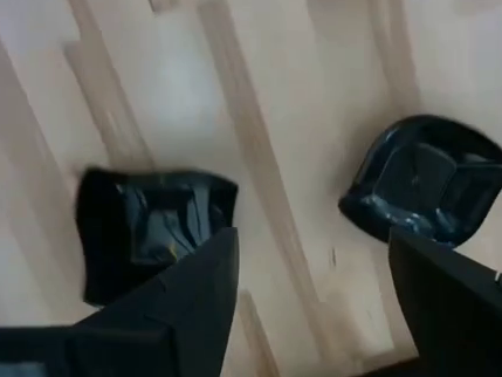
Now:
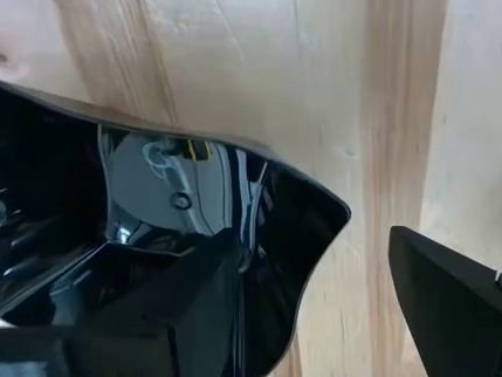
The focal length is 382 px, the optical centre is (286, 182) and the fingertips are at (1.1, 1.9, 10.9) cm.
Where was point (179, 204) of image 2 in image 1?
[169, 223]
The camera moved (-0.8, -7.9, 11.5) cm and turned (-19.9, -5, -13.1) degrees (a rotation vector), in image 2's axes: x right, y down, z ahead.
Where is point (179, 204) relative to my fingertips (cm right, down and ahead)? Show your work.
Match in image 1: (169, 223)
Lens distortion: small
With the camera's turn undone = (169, 223) rotated by (19.9, 5, 13.1) degrees = (210, 65)
Parallax in y = 65 - 204 = -139 px
Pixels from centre = 65 - 182 = -117 px
Depth = (focal length * move down - pixels from centre * move ahead) / parallax = (382 * (-7.9) - (-117) * 11.5) / (-139) = (-3017.8 - (-1345.5)) / (-139) = -1672.3 / (-139) = 12.0 cm
Right of the camera = (x - centre x) * depth / focal length = (179 - 286) * 12.0 / 382 = -3.4 cm
Down from the camera = (y - centre y) * depth / focal length = (204 - 182) * 12.0 / 382 = 0.7 cm
Offset = (right, down, depth) - fingertips = (-3.4, 0.7, 12.0) - (1.1, 1.9, 10.9) = (-4.5, -1.2, 1.1) cm
Would closing now pinch that exact spot? maybe
